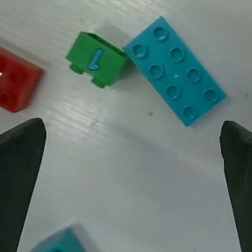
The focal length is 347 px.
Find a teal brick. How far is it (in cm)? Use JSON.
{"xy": [173, 83], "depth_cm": 21.1}
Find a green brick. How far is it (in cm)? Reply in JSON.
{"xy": [96, 61], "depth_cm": 20.1}
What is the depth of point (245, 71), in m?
0.22
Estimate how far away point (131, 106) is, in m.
0.23
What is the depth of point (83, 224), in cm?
24.5
